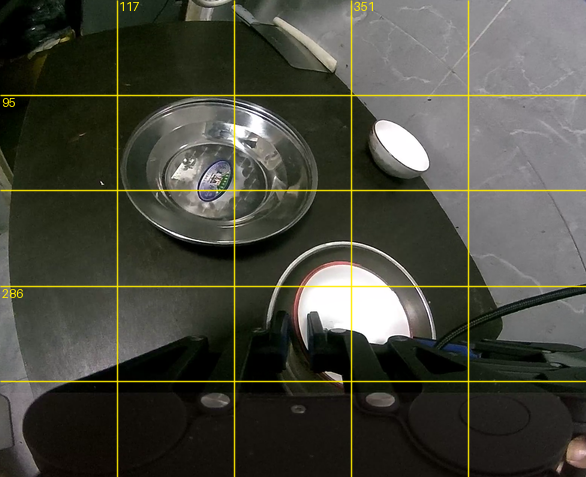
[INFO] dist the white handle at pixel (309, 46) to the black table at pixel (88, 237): 49.4 cm
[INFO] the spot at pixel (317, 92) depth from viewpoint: 38.4 cm
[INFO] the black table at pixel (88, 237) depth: 17.8 cm
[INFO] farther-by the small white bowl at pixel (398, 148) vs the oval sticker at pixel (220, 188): 10.9 cm
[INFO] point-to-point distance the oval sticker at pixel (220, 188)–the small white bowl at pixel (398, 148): 24.0 cm
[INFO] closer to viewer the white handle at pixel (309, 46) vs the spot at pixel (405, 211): The spot at pixel (405, 211)
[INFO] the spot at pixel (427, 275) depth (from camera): 28.2 cm
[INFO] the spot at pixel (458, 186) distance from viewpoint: 33.0 cm
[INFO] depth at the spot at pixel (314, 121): 33.9 cm
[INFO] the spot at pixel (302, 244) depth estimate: 24.2 cm
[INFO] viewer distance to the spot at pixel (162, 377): 6.7 cm
